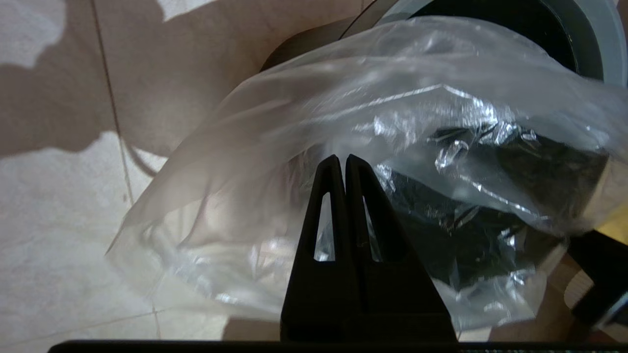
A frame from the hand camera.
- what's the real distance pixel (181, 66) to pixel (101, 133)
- Close to 12.3 centimetres.
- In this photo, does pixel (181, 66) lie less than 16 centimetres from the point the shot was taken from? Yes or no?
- no
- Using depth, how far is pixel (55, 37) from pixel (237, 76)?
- Around 18.7 centimetres, point to point.
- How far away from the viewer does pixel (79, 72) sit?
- Estimated at 34.8 centimetres.
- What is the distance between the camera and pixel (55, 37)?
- It's roughly 33.0 centimetres from the lens.
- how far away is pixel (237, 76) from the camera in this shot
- 40.7 centimetres.
